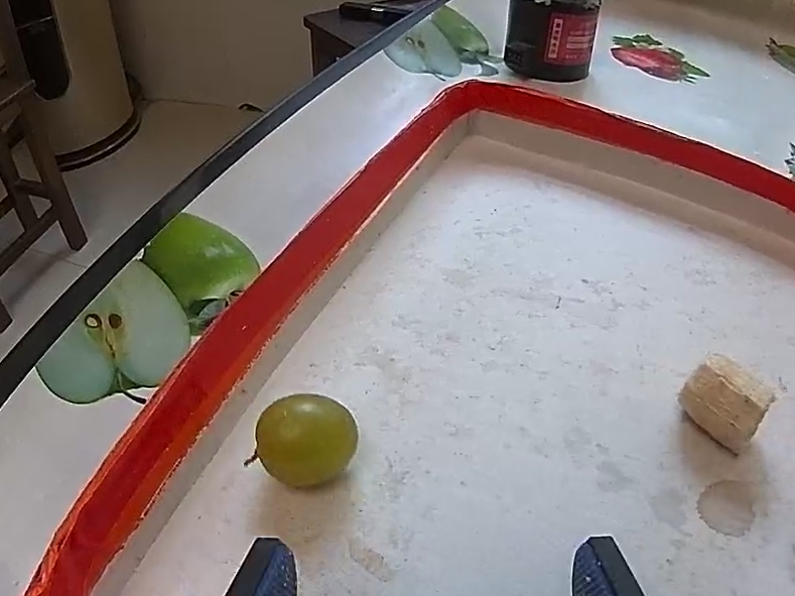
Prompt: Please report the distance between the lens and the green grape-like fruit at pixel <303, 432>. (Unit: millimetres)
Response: It's 163 millimetres away.

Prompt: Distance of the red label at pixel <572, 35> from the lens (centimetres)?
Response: The camera is 33.2 centimetres from the red label at pixel <572, 35>.

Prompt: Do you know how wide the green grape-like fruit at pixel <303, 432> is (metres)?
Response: Maybe 0.028 metres.

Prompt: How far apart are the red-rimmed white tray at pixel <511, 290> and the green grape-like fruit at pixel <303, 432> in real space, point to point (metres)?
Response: Roughly 0.105 metres.

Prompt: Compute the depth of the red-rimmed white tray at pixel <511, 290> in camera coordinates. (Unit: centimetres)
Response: Its depth is about 23.1 centimetres.

